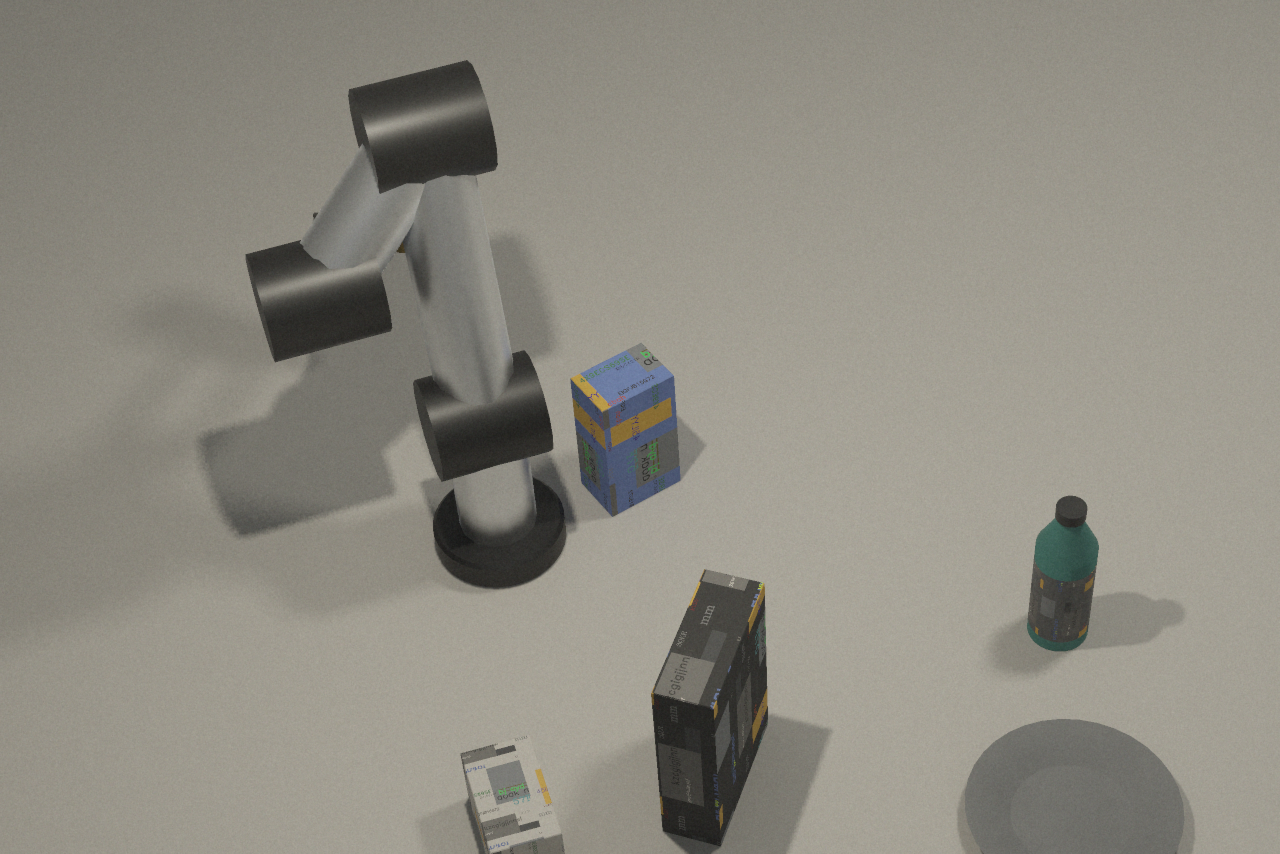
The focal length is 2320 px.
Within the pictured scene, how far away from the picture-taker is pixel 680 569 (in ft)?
8.027

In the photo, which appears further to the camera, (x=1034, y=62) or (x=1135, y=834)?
(x=1034, y=62)

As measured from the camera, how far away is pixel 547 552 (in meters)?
2.435

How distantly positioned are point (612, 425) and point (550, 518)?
130 mm

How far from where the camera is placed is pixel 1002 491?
2498 millimetres

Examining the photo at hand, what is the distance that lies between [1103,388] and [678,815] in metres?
0.752

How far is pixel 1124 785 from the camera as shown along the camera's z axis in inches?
87.44

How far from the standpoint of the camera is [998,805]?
2.210m

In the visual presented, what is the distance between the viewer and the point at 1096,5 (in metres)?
3.088

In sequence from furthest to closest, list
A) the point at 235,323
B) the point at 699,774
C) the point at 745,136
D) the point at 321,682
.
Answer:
1. the point at 745,136
2. the point at 235,323
3. the point at 321,682
4. the point at 699,774

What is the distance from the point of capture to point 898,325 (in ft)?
8.808

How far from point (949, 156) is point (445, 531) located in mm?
860

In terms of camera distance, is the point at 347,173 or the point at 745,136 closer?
the point at 347,173

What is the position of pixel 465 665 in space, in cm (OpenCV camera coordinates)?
(-17.9, 24.4, 237.3)

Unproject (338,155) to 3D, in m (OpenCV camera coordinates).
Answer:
(-0.385, -0.346, 2.957)

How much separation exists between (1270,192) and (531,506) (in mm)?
1024

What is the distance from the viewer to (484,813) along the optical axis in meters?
2.157
